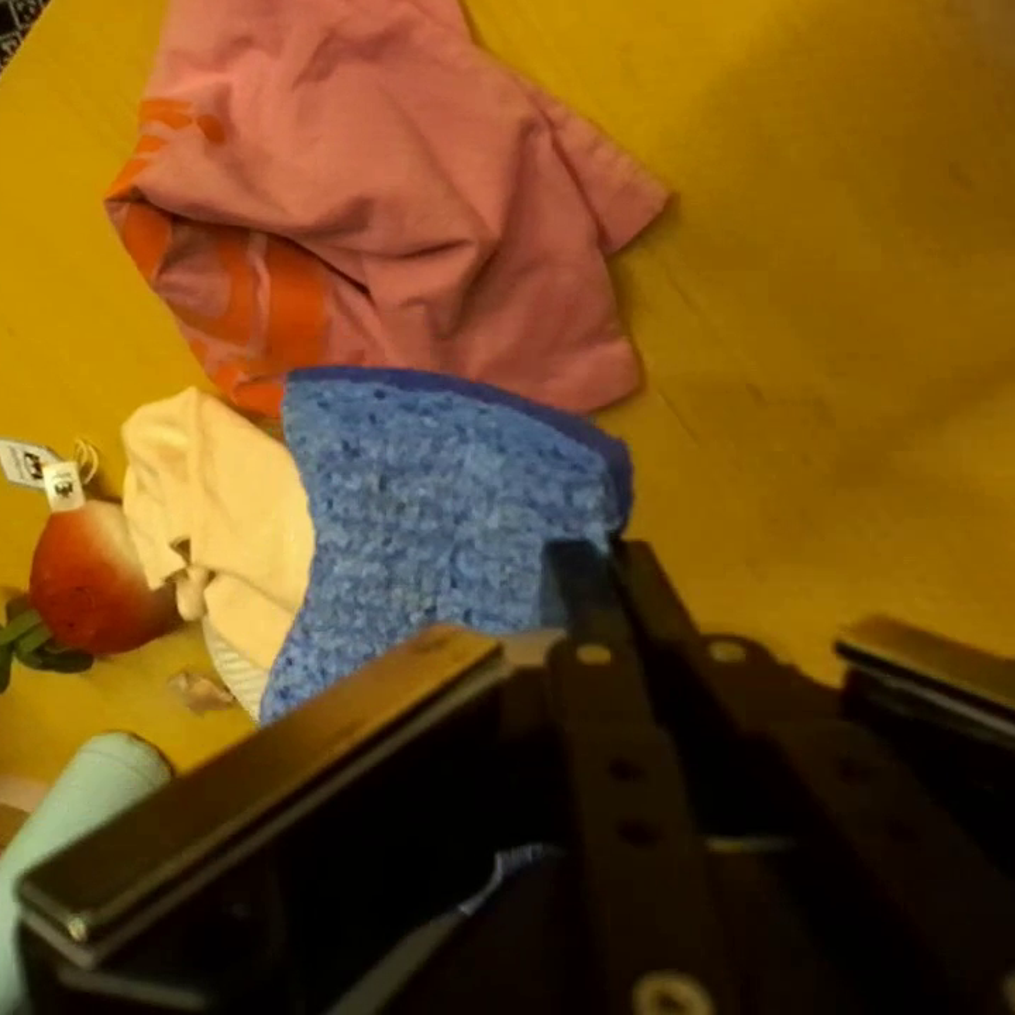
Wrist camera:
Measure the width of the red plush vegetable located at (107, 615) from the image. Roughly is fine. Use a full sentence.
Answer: The red plush vegetable located at (107, 615) is roughly 6 centimeters across.
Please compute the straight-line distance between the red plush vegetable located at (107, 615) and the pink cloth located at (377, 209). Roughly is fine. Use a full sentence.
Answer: The pink cloth located at (377, 209) lies at a distance from the red plush vegetable located at (107, 615) of about 29 centimeters.
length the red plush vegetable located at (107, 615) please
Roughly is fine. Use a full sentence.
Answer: The estimated length of the red plush vegetable located at (107, 615) is 8 centimeters.
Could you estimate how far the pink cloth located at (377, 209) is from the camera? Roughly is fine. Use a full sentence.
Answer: The z-distance from the camera to the pink cloth located at (377, 209) is 34 centimeters.
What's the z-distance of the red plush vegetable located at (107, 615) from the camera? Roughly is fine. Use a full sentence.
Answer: Measured from the camera, the red plush vegetable located at (107, 615) is 54 centimeters away.
